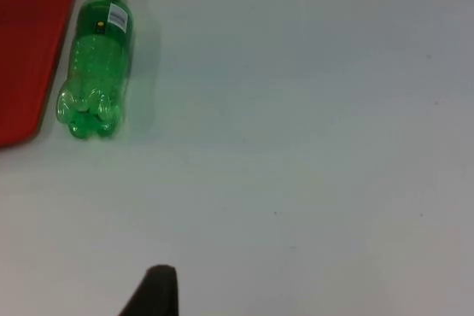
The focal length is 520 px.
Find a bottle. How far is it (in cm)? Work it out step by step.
Position in the image: (90, 104)
Edges: (71, 52), (129, 59)
Apparent size = sqrt((129 - 71)^2 + (59 - 52)^2) = 58 px
Physical size ≈ 5.8 cm
Depth = focal length * physical size / apparent size = 520 * 5.8 / 58 = 52.0 cm
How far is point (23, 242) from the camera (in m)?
0.441
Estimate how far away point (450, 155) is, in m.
0.486
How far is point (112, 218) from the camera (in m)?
0.454
